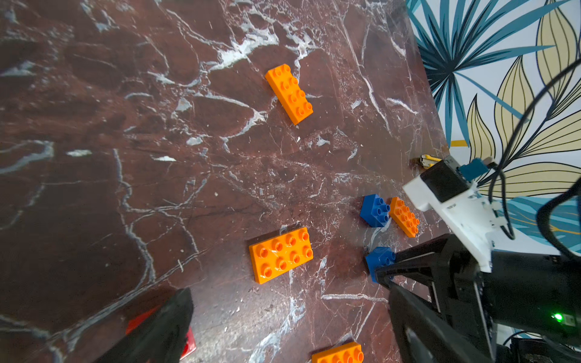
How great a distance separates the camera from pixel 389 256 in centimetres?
26.0

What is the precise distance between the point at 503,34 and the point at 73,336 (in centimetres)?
80.3

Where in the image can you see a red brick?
[188, 342]

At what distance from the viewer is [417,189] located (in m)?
0.20

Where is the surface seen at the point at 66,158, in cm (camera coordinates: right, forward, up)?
(-14.6, 13.3, 1.4)

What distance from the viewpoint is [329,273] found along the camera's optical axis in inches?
9.24

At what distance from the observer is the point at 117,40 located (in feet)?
0.53

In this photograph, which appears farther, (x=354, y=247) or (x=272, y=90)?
(x=354, y=247)

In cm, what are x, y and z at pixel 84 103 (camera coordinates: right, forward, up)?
(-14.5, 14.4, 5.2)

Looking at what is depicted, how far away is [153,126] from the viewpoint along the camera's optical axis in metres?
0.17

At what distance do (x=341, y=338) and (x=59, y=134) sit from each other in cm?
29.9

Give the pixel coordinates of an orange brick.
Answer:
(280, 254)

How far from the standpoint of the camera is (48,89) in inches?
5.30

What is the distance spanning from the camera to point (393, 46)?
1.542 feet

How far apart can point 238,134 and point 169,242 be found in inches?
4.28

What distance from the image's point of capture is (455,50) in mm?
528

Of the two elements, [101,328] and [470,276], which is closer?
[101,328]

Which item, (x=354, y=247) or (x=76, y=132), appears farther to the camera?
(x=354, y=247)

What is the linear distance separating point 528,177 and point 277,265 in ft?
2.07
